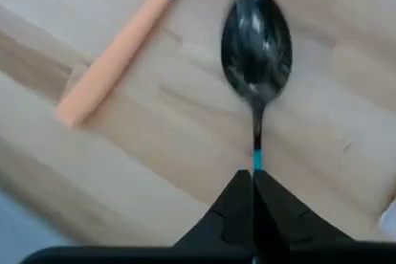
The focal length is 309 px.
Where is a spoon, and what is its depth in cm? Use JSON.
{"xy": [256, 44], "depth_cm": 18.1}
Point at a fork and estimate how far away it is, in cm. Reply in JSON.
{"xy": [120, 46], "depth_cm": 21.7}
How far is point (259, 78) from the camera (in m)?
0.186
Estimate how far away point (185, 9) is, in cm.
21.1
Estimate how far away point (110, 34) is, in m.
0.224
